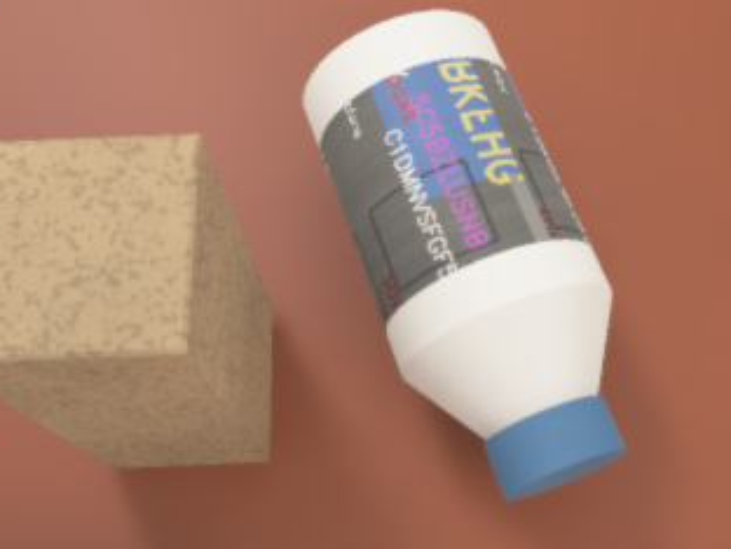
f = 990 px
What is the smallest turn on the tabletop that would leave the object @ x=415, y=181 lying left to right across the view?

roughly 71 deg

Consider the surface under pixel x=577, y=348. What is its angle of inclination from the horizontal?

roughly 46 deg

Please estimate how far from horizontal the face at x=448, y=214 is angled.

roughly 14 deg

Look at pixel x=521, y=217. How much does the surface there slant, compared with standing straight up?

roughly 71 deg

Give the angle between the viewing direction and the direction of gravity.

roughly 21 deg

